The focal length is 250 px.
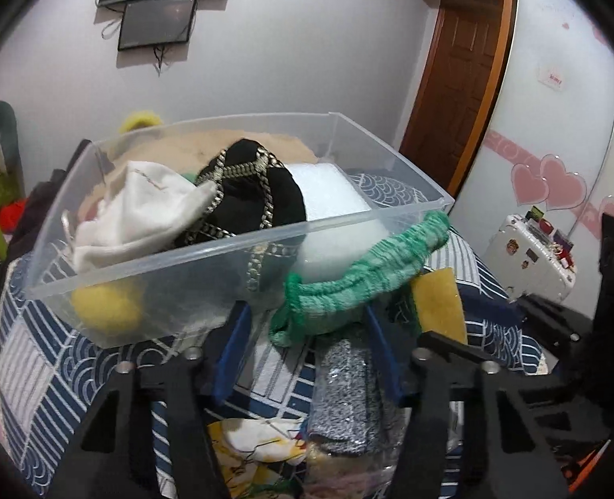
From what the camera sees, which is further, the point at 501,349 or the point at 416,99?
the point at 416,99

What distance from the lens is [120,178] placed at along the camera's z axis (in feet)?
0.348

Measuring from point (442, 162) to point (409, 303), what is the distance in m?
2.109

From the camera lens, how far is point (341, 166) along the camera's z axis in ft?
0.813

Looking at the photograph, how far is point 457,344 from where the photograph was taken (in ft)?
0.324

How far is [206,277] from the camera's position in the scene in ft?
0.325

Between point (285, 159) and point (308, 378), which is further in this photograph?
point (285, 159)

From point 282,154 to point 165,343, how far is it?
0.206 meters

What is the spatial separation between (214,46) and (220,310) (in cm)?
149.0

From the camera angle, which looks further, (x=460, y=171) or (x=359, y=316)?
(x=460, y=171)

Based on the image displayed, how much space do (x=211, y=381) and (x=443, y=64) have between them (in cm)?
241.2

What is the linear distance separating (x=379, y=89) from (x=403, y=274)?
210.6cm

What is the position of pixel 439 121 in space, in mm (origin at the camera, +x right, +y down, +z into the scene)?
(1132, -1086, 1652)

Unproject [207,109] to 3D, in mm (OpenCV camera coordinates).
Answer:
(-593, -827, 1197)

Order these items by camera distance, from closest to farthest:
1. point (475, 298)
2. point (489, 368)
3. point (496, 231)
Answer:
point (489, 368)
point (475, 298)
point (496, 231)

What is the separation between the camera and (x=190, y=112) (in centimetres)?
115.5

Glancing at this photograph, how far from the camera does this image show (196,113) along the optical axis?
1.175 meters

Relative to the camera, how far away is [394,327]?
93 millimetres

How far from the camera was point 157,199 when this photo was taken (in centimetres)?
10.7

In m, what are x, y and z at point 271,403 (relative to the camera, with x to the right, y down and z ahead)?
(-0.020, 0.087, 0.118)

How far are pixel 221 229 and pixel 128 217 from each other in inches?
2.06

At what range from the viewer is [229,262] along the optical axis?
98 millimetres

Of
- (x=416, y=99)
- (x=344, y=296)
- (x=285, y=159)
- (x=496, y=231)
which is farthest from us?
(x=416, y=99)
